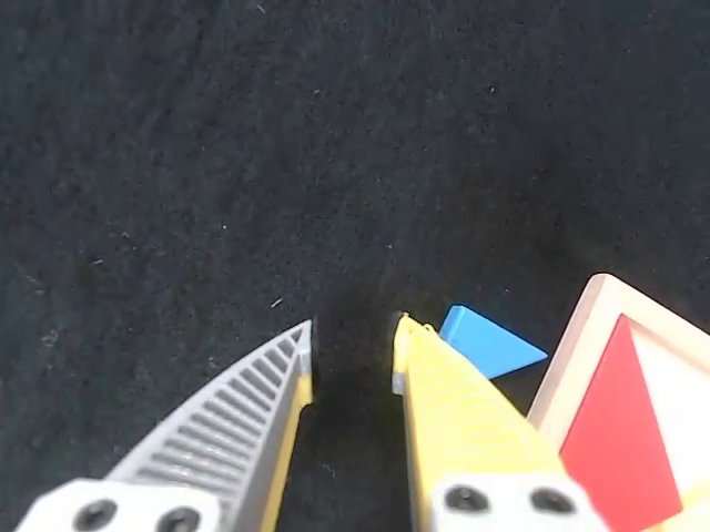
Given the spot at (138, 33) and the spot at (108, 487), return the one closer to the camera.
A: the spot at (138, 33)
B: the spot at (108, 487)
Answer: B
